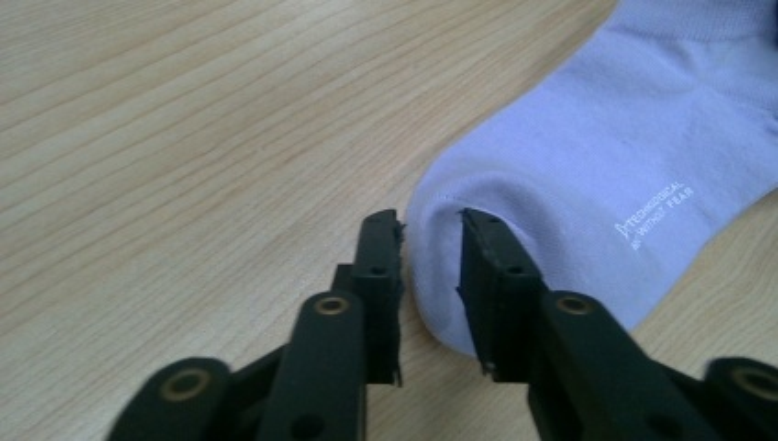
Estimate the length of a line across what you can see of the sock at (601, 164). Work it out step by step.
True size ≈ 8.2 cm
Opposite edges: (536, 87), (687, 267)
Size in pixels = √((687 - 536)² + (267 - 87)²) = 235 px
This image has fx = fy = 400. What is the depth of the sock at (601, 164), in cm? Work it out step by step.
Distance = focal length · true size / size in pixels = 400 · 8.2 / 235 = 14.0 cm
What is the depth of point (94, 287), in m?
0.11
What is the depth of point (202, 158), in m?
0.13
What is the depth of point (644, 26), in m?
0.15
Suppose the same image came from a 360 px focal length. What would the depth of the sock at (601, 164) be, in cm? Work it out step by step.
Distance = focal length · true size / size in pixels = 360 · 8.2 / 235 = 12.6 cm
